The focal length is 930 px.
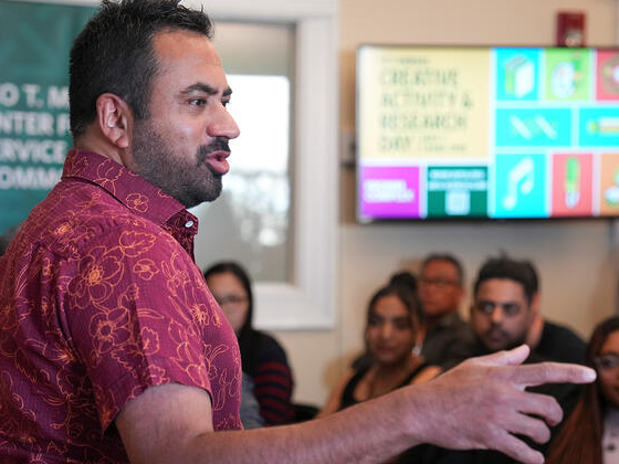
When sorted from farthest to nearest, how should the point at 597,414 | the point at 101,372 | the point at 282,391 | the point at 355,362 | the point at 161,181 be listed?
the point at 355,362 > the point at 282,391 > the point at 597,414 > the point at 161,181 > the point at 101,372

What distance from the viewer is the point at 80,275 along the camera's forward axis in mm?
1023

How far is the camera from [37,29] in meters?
3.74

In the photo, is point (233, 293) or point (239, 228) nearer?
point (233, 293)

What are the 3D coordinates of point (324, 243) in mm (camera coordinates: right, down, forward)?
(68, 53, 4215)

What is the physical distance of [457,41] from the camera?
4.28 meters

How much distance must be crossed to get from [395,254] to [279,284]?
0.56 meters

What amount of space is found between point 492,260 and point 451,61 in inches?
38.2

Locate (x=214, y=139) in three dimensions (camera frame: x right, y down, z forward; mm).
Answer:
(-124, -122, 1226)

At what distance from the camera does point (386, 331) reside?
3.38 m

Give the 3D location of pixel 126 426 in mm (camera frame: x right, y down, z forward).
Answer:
(-189, 202, 966)

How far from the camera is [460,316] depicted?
13.5 feet

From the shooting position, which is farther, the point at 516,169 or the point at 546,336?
the point at 516,169

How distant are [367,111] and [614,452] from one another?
201 centimetres

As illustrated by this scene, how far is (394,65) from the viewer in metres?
4.08

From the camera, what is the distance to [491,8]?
430 cm

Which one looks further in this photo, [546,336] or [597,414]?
[546,336]

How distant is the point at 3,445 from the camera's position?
1.14 meters

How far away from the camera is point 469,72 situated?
4109 millimetres

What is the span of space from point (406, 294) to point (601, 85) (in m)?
1.46

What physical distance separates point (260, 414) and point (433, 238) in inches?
58.3

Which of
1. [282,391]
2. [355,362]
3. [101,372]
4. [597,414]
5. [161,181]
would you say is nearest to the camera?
[101,372]

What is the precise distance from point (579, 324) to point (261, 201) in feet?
5.39
